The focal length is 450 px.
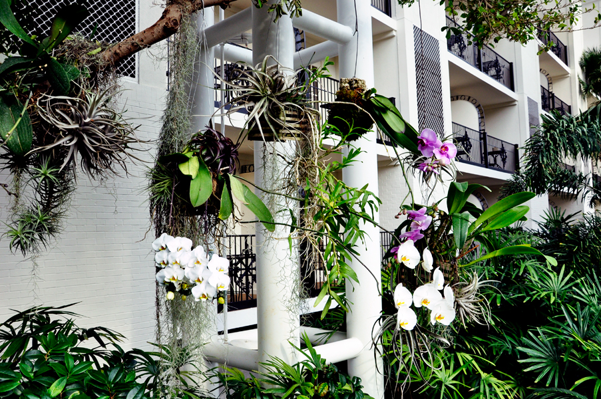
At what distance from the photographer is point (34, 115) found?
1.21 metres

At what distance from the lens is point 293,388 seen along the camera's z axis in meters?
2.10

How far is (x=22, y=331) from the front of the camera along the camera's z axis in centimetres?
194

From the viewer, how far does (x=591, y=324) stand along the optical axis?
2844 mm

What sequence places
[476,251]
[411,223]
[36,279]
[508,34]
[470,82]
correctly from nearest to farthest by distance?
[411,223], [508,34], [36,279], [476,251], [470,82]

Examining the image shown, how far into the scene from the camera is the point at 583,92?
1466 cm

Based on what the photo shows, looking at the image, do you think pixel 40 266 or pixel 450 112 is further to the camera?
pixel 450 112

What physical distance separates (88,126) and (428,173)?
39.4 inches

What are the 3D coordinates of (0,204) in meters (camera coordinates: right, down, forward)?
(-2.32, 0.04, 3.49)

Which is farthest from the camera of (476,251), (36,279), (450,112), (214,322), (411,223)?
(450,112)

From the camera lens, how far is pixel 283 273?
6.36 feet

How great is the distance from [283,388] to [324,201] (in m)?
1.01

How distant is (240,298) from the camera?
579 cm

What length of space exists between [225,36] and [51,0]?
7.97 feet

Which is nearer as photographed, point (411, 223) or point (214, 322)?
point (411, 223)

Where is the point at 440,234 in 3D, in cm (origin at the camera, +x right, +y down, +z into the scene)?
(44, 11, 141)

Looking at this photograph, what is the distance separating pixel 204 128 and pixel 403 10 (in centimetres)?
665

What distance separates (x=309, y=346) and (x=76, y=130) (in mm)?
1548

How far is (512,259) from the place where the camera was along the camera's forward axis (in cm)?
346

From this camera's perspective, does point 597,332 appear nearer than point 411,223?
No

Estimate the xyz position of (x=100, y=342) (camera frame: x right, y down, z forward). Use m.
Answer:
(-0.93, 0.66, 2.09)

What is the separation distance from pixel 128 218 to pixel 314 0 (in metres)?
5.99

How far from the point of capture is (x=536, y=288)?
3.06 m
